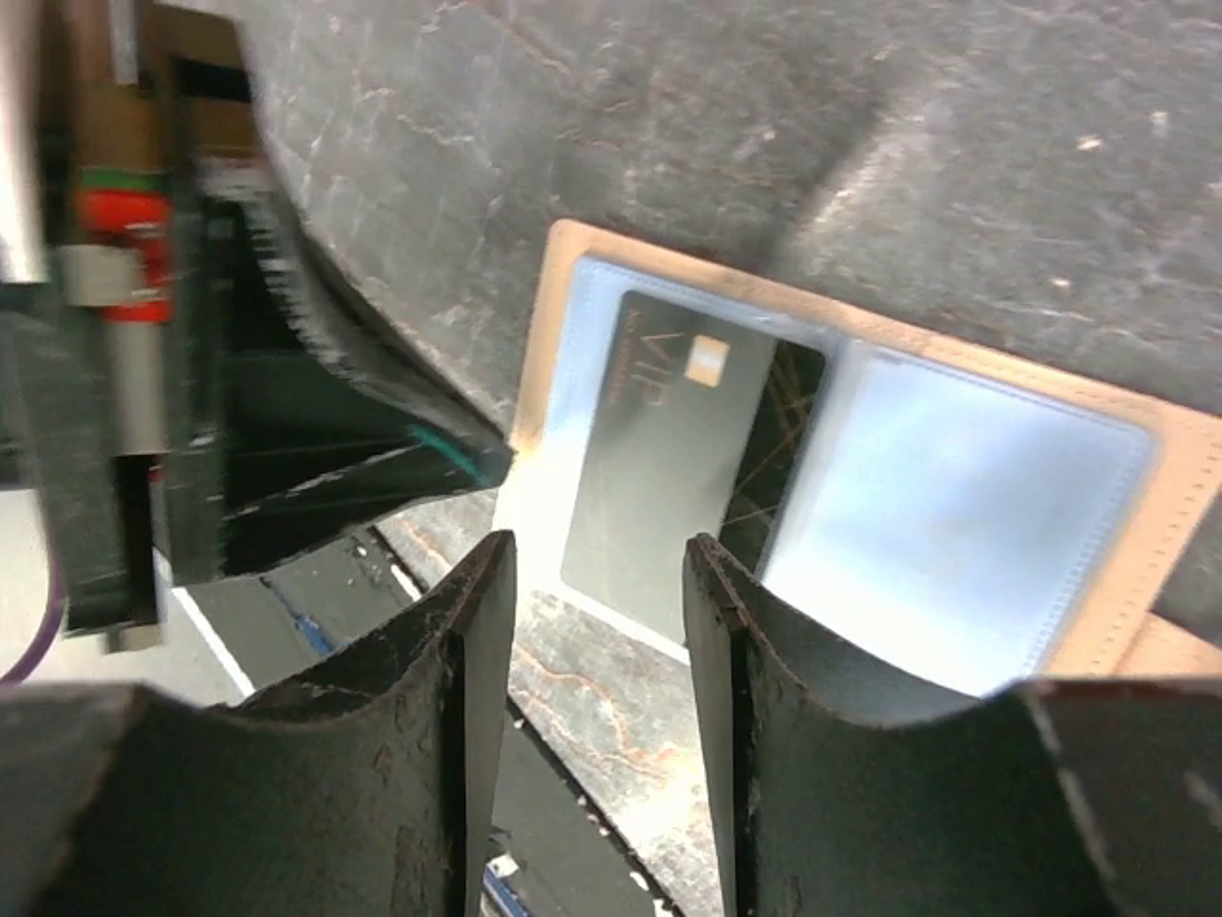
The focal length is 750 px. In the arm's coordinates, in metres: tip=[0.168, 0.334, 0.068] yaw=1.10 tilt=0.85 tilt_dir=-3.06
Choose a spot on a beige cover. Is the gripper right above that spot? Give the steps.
Beige cover: at (1114, 635)
Where the gripper would land: (700, 495)
Offset right in the image ≈ 0.092 m
Offset up in the image ≈ -0.020 m
Image right, in the arm's axes = (cos(yaw), sin(yaw)) = (cos(1.10), sin(1.10)) = (0.454, 0.891)
Image up, in the arm's axes = (-sin(yaw), cos(yaw)) = (-0.891, 0.454)
Move = offset right × image right + offset up × image up = 0.092 × (0.454, 0.891) + (-0.020) × (-0.891, 0.454) = (0.060, 0.073) m
Goal = tip + move = (0.168, 0.334) + (0.060, 0.073) = (0.228, 0.407) m
Length of the move = √(0.060² + 0.073²) = 0.094 m
Lined up (within 0.02 m)? 0.094 ≥ 0.02, so no
